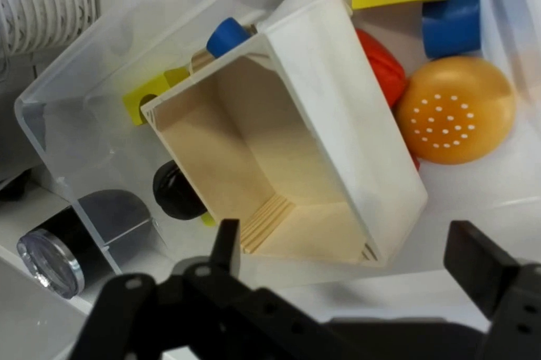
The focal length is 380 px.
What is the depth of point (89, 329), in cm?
9.0
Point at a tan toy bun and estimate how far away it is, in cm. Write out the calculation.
Location: (455, 109)
Edge pixels: (435, 60), (478, 159)
Apparent span = √((478 − 435)² + (159 − 60)²) = 108 px
Actual span ≈ 6.8 cm
Distance from the camera = focal length × actual span ÷ apparent span = 380 × 6.8 ÷ 108 = 23.9 cm
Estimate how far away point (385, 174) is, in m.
0.208
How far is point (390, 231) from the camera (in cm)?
20.6
